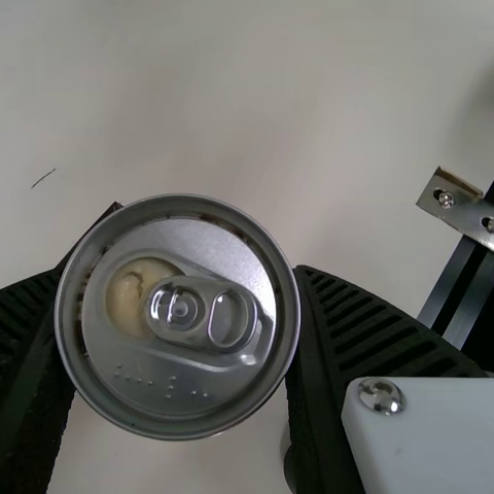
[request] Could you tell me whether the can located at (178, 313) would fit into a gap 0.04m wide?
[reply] nope
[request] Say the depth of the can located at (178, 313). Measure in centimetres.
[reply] It's roughly 9.6cm from the lens.
